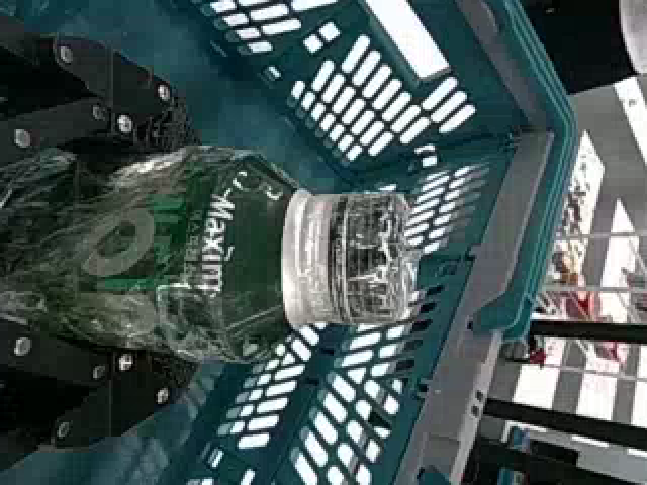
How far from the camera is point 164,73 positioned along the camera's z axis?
1.232 feet

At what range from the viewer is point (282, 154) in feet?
1.46

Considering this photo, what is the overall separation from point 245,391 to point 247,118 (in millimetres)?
247

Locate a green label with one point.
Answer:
(182, 261)

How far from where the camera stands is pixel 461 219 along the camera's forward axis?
1.031ft

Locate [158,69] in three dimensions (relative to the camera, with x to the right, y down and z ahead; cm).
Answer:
(-13.5, -14.3, 37.2)

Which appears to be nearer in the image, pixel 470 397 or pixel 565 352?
pixel 470 397

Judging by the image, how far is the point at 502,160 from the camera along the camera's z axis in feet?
1.05

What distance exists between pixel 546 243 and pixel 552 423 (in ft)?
4.34

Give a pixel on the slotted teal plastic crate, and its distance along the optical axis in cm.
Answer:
[544,203], 27.2 cm

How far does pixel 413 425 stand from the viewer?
23.7 centimetres

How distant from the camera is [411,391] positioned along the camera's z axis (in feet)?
0.81

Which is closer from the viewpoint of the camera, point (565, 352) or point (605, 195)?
point (565, 352)

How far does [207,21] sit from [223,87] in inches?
2.18

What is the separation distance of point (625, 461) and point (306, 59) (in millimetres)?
1797

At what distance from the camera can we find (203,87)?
396 millimetres

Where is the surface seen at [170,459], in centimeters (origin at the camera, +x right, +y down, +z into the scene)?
(-12.2, 17.5, 36.3)

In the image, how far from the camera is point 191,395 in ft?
1.24

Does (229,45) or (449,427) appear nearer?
(449,427)
